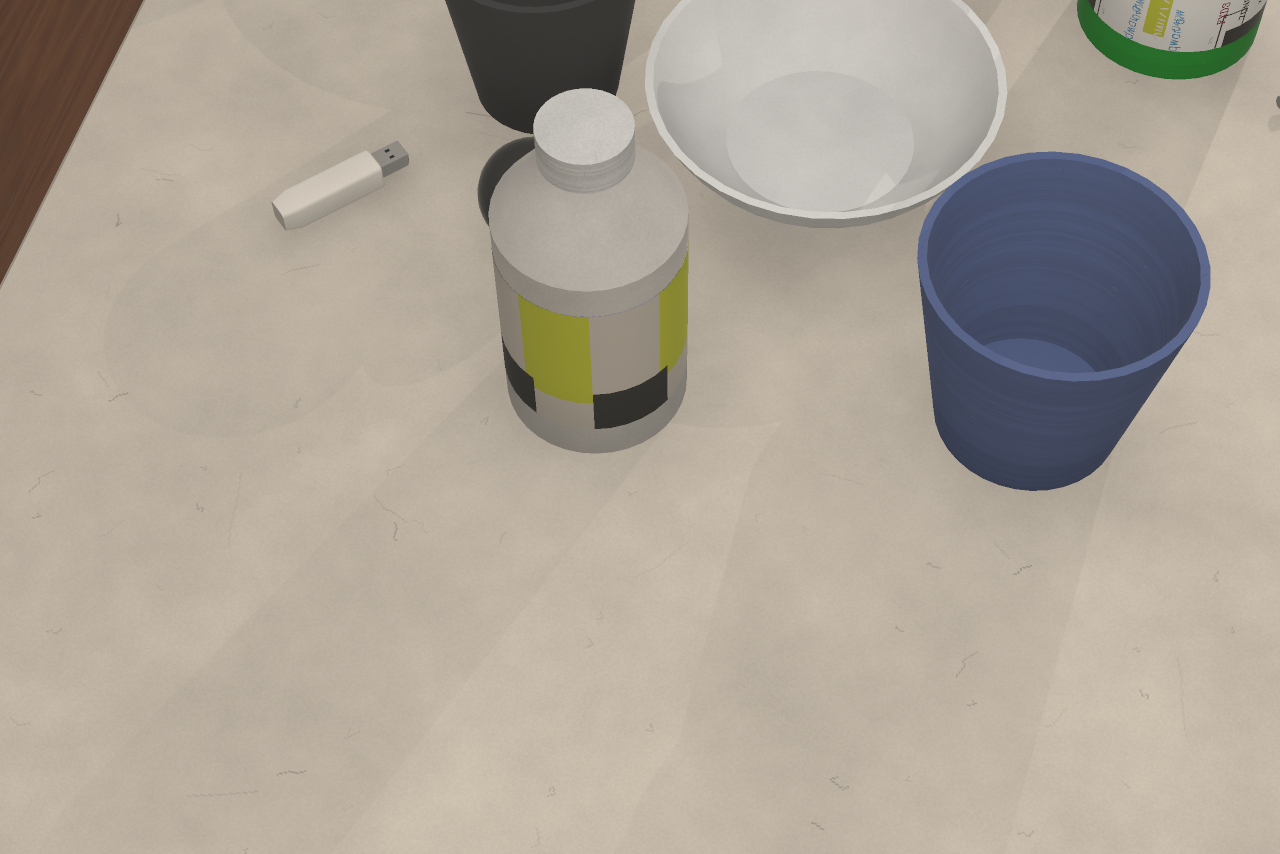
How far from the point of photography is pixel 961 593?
0.683m

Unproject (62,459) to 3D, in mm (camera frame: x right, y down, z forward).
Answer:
(-195, 11, 717)

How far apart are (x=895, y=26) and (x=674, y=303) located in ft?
0.619

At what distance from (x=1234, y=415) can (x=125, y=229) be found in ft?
1.309

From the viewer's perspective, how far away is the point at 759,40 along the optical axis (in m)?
0.801

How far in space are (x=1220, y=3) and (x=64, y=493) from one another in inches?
17.57

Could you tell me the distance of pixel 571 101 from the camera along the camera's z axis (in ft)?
2.067

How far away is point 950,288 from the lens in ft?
2.287

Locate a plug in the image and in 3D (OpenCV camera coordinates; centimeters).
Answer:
(337, 186), at (-10.9, -8.7, 76.7)

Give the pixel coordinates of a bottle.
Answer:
(591, 278)

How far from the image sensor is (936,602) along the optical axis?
0.682m

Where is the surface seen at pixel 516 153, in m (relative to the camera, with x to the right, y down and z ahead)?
(-0.043, -0.095, 0.738)

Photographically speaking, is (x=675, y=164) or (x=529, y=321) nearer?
(x=529, y=321)

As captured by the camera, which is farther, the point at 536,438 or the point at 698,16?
the point at 698,16

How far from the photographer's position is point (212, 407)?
0.728 meters

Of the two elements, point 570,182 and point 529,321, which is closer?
point 570,182

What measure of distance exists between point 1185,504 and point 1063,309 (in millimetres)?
78

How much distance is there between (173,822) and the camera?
643mm

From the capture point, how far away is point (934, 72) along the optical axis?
2.585 feet
